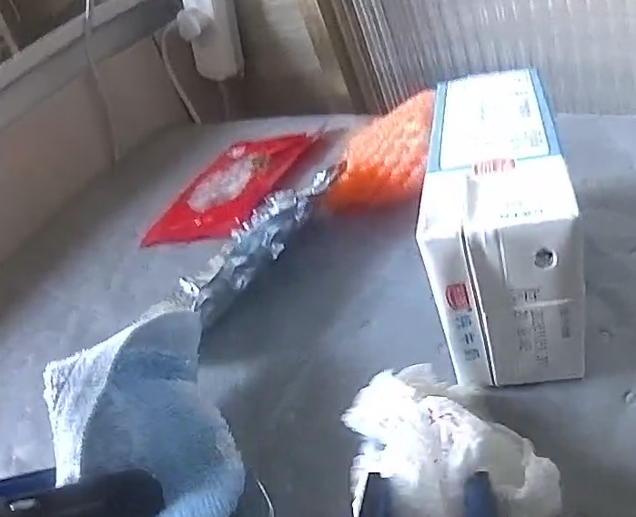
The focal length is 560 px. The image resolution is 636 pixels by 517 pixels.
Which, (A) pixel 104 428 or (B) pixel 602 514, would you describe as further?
(A) pixel 104 428

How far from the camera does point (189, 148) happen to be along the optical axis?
46.7 cm

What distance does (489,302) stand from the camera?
0.466 ft

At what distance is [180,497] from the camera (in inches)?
5.77

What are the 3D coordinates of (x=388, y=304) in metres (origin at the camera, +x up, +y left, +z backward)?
(-0.018, -0.027, -0.216)

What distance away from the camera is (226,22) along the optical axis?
509 mm

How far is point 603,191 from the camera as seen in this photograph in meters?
0.23

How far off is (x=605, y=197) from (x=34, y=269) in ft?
1.32

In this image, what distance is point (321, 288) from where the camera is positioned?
24.0cm

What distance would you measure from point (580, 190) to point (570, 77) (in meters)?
0.15

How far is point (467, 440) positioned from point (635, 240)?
13.2 centimetres

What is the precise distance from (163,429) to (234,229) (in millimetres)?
161

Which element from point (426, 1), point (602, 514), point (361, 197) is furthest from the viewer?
point (426, 1)

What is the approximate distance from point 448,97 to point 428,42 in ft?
0.74

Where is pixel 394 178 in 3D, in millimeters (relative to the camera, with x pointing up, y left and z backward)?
(37, -34, -255)

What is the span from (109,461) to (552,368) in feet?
0.44

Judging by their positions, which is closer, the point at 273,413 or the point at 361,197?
the point at 273,413

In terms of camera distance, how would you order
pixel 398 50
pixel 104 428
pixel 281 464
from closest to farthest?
pixel 104 428
pixel 281 464
pixel 398 50

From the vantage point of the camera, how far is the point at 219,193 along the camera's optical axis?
34.8 cm

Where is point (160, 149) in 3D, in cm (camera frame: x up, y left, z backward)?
(10.3, 14.8, -50.6)

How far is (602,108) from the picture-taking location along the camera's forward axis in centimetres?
33.8

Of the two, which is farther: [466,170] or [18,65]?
[18,65]

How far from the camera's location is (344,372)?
7.75 inches
